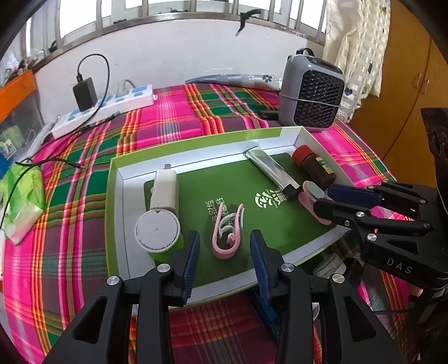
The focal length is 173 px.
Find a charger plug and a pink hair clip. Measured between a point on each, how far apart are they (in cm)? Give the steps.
Charger plug: at (166, 192), depth ≈ 13.1 cm
Pink hair clip: at (227, 234), depth ≈ 14.0 cm
Gap in the image plane ≈ 6.0 cm
Depth gap = 14.0 - 13.1 = 0.9 cm
Distance = √(gap in the image plane² + depth gap²) = √(6.0² + 0.9²) = 6.1 cm
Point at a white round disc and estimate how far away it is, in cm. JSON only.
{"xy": [157, 229], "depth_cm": 11.2}
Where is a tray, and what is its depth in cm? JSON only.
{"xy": [118, 201], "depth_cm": 14.4}
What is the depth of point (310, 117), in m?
0.23
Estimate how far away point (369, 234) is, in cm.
8.1
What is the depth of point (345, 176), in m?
0.16
